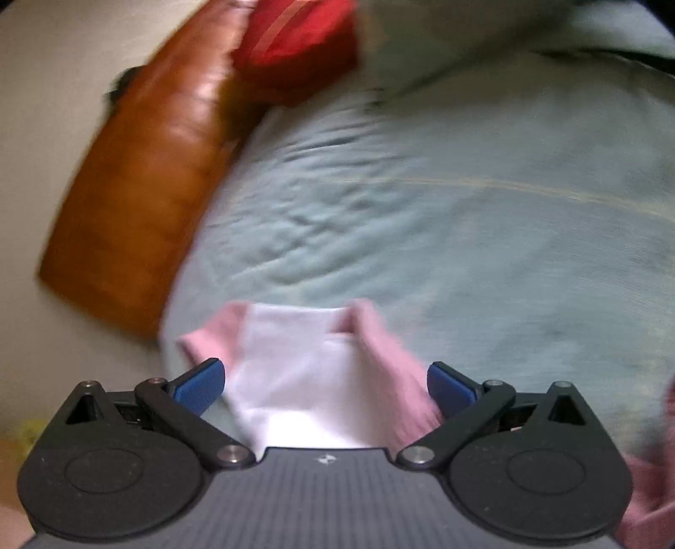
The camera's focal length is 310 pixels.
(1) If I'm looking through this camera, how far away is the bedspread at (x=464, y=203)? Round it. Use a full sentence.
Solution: Seen from the camera, the bedspread at (x=464, y=203) lies at a depth of 21 centimetres.
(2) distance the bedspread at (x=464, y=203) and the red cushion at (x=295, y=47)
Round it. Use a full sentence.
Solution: The bedspread at (x=464, y=203) and the red cushion at (x=295, y=47) are 62 centimetres apart.
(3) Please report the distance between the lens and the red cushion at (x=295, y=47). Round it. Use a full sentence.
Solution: The red cushion at (x=295, y=47) has a depth from the camera of 56 centimetres.
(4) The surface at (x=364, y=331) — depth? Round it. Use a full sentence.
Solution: From the viewpoint of this photo, the surface at (x=364, y=331) is 21 centimetres away.
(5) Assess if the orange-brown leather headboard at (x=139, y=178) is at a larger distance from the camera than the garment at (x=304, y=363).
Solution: yes
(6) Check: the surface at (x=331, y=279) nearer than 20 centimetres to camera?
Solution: no
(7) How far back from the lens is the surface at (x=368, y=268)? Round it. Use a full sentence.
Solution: Along the camera's viewing axis, the surface at (x=368, y=268) is 27 centimetres out.
